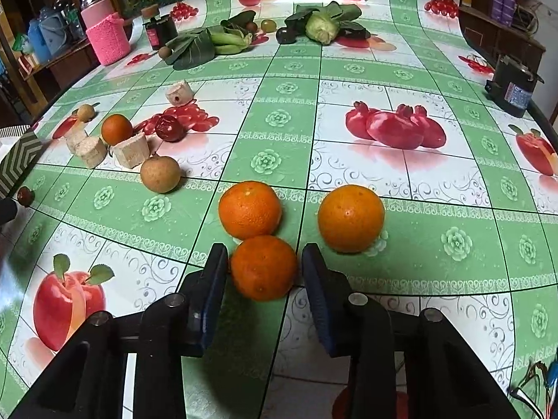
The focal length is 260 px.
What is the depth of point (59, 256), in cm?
14.4
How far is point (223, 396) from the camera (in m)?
0.086
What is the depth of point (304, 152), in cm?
17.5
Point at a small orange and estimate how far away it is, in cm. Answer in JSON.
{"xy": [263, 268], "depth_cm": 10.3}
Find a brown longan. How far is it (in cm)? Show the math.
Position in the image: (160, 173)
Edge pixels: (150, 156), (171, 191)
Span in the image = √((171 − 150)² + (191 − 156)²) = 41 px
True span ≈ 2.6 cm
Distance from the camera = focal length × true span / span in the image = 260 × 2.6 / 41 = 16.5 cm
